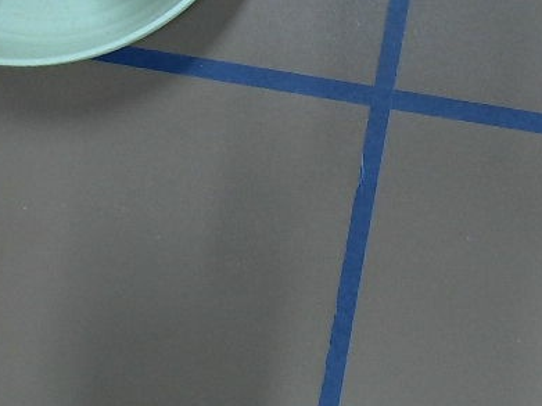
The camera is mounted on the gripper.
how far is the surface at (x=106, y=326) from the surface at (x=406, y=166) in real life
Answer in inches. ~6.7 in
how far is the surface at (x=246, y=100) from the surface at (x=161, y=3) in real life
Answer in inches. ~2.4 in
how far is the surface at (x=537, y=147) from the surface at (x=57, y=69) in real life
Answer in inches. ~9.6 in
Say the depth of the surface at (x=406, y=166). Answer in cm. ~31.7 cm
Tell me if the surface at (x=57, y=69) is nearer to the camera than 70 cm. yes
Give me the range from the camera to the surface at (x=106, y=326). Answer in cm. ~32.1 cm
